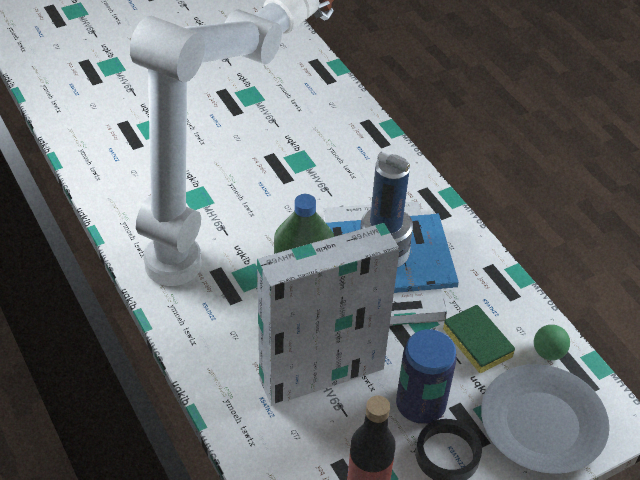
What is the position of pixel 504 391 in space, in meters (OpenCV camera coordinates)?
(0.284, 0.233, 1.637)

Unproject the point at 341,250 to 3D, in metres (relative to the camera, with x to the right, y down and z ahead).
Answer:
(0.029, 0.014, 1.452)

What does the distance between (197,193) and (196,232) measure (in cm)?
19.4

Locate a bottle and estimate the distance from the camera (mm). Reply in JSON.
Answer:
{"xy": [372, 444], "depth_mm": 1389}

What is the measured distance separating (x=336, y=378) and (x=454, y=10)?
2.060 metres

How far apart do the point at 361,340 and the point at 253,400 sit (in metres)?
0.193

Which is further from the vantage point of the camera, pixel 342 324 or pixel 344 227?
pixel 344 227

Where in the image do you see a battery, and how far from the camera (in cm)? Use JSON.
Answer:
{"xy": [393, 161], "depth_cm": 161.8}

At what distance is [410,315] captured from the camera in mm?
1720

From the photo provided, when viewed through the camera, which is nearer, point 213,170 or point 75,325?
point 75,325

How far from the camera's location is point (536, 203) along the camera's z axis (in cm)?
285.2

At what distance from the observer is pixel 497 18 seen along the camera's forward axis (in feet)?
11.144

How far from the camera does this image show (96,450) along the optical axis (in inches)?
65.49

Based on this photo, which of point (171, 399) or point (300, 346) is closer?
point (300, 346)

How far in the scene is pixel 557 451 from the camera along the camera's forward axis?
1.578 m

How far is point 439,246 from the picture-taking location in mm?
1797

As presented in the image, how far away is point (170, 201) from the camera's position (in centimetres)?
165.6

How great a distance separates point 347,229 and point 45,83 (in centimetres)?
71.7

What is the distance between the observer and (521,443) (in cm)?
158.6
